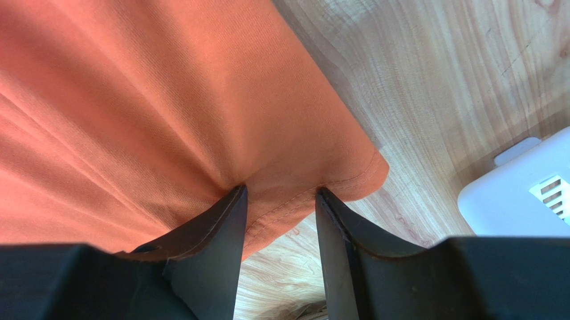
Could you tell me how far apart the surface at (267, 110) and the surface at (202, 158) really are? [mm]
approx 38 mm
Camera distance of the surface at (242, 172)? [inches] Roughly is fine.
That's 6 in.
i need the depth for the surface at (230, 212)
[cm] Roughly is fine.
The depth is 11 cm.
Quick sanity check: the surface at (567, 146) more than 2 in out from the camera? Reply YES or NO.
YES
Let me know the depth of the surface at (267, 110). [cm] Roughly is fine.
The camera is 12 cm from the surface at (267, 110).
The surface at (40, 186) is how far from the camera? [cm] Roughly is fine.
It's 13 cm away.
